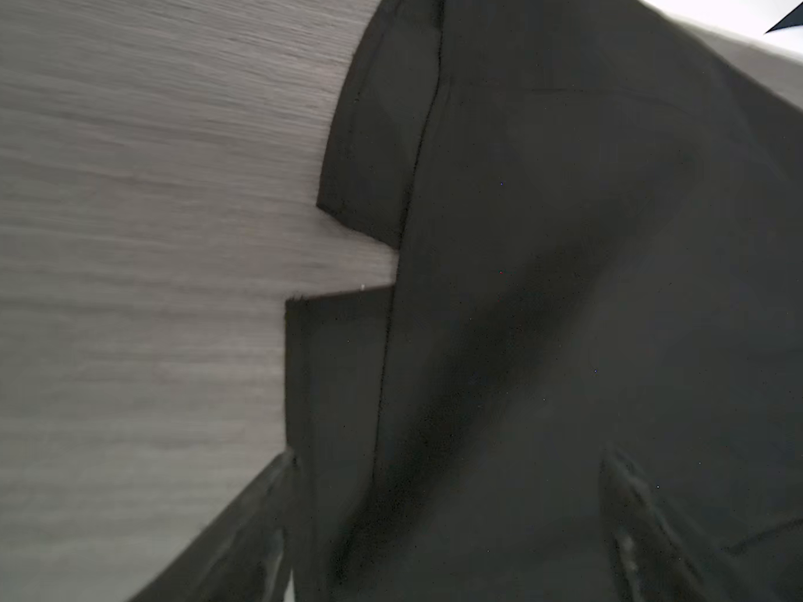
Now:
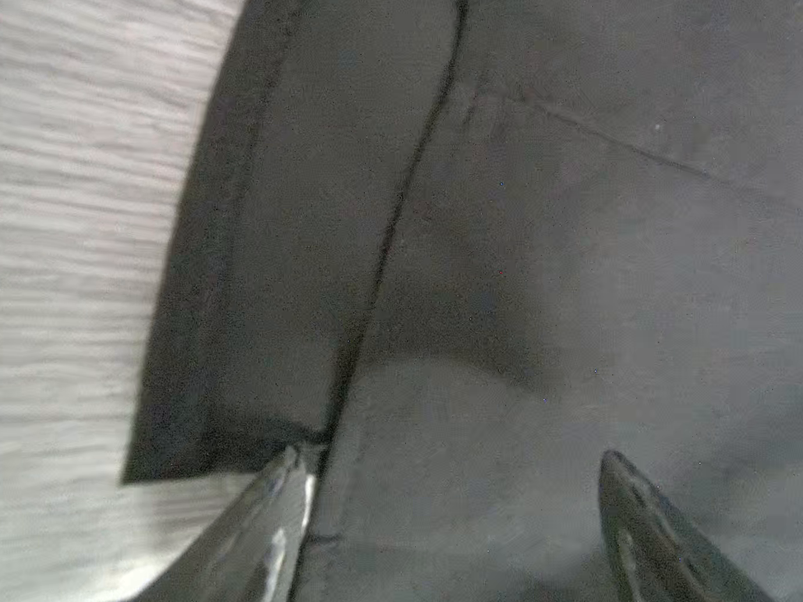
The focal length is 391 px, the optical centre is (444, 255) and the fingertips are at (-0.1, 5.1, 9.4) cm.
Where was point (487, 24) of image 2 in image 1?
[451, 59]
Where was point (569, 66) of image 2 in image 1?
[489, 66]
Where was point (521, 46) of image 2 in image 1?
[467, 64]
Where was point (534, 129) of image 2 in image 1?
[478, 94]
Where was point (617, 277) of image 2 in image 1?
[529, 151]
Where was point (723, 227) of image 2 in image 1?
[578, 112]
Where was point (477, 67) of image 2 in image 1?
[449, 76]
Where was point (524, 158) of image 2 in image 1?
[475, 108]
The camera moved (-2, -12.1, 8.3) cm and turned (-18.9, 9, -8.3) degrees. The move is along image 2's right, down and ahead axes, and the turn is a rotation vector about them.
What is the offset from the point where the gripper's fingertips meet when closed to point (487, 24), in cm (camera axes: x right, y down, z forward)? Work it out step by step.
Same point in image 1: (451, 59)
Lens distortion: small, but non-square pixels can throw off triangulation
Depth ≈ 9.9 cm
Right of the camera ≈ 1.1 cm
Down from the camera ≈ -5.5 cm
From the fingertips = (right, down, depth) - fingertips = (1.1, -5.5, 9.9) - (-0.1, 5.1, 9.4) = (1.2, -10.6, 0.5) cm
Between the fingers? no
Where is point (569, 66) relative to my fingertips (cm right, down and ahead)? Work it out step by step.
Same point in image 1: (489, 66)
Lens distortion: small, but non-square pixels can throw off triangulation
Depth ≈ 10.2 cm
Right of the camera ≈ 3.2 cm
Down from the camera ≈ -4.6 cm
From the fingertips = (right, down, depth) - fingertips = (3.2, -4.6, 10.2) - (-0.1, 5.1, 9.4) = (3.3, -9.7, 0.8) cm
Between the fingers? no
